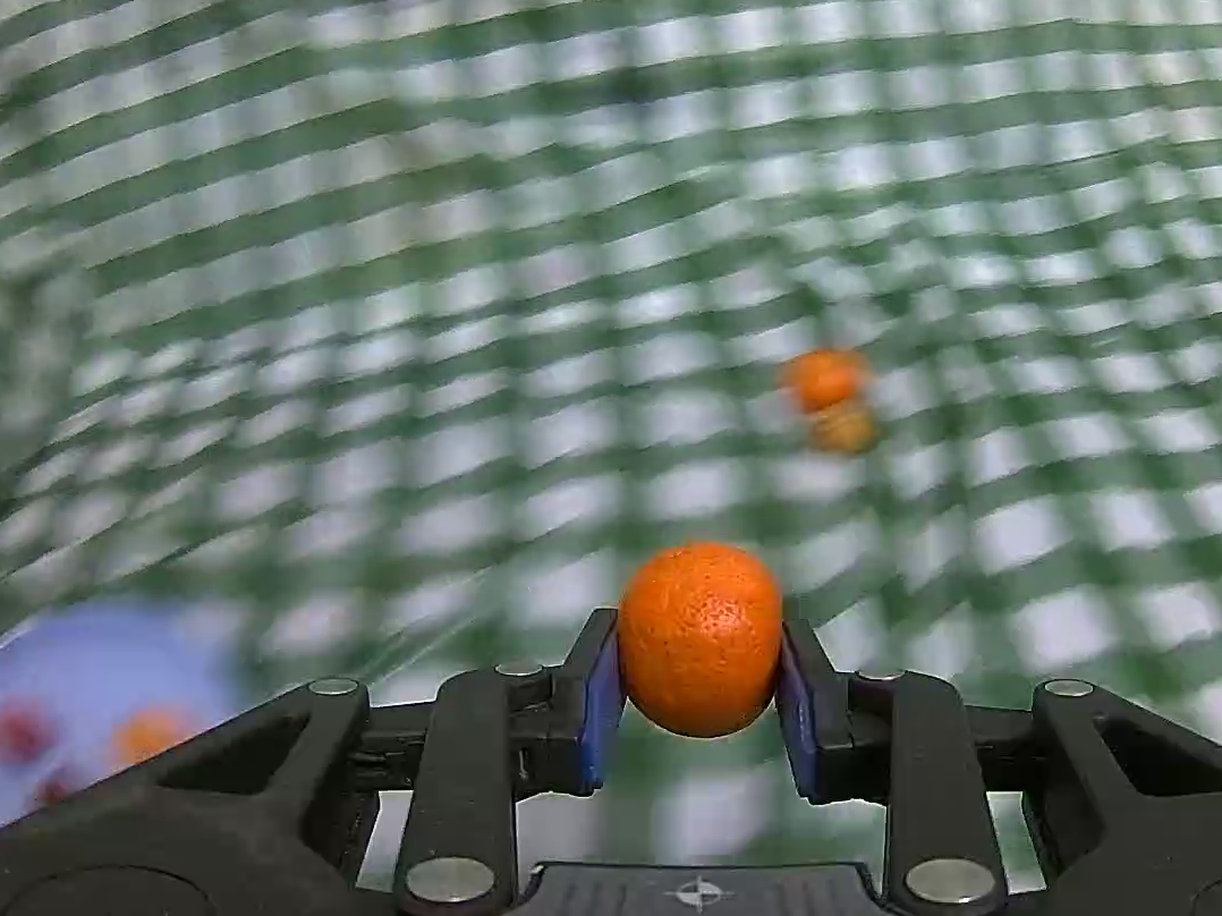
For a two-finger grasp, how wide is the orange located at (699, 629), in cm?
2.6

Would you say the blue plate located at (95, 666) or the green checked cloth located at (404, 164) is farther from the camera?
green checked cloth

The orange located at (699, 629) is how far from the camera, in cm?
12.6

